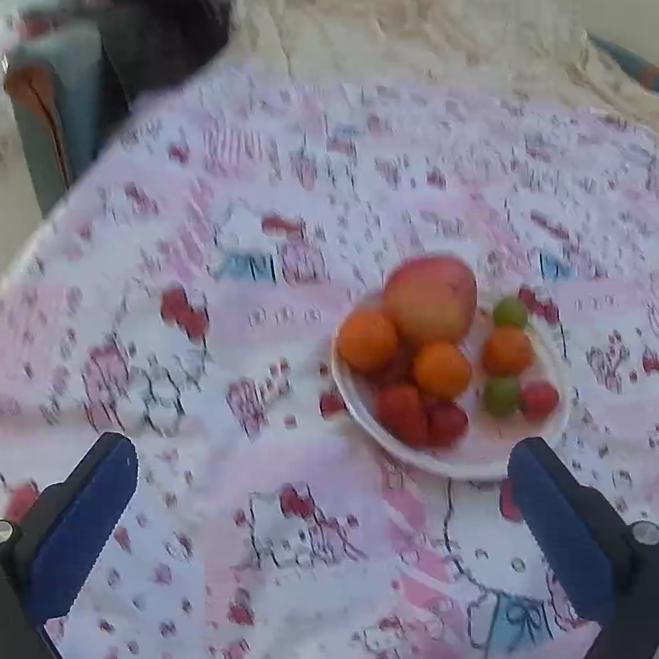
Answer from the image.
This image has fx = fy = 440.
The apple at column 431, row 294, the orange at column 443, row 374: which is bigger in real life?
apple

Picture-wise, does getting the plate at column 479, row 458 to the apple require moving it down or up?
up

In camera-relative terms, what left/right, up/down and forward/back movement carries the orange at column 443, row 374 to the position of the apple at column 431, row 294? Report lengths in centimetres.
0.4 left / 5.5 up / 2.1 forward

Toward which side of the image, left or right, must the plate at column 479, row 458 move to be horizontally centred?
left

